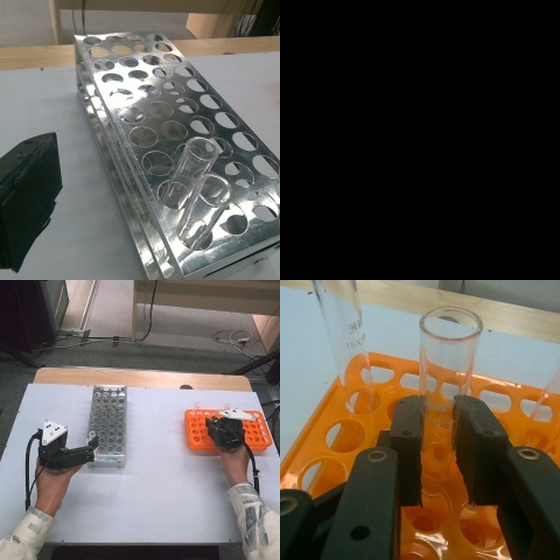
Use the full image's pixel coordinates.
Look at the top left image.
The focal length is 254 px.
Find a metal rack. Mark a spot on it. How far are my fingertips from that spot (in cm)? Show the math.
Where the fingertips would meet: at (167, 144), depth ≈ 11.2 cm
Metal rack: at (173, 117), depth ≈ 19.0 cm
Ahead = object depth - fingertip depth = 19.0 - 11.2 = 7.8 cm
Right of the fingertips ≈ 1.1 cm
Down from the fingertips ≈ -1.9 cm
Distance = √(ahead² + right² + down²) = √(7.8² + 1.1² + (-1.9)²) = 8.1 cm
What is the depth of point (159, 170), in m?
0.15
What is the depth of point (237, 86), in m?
0.38
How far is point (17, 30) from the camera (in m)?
1.81
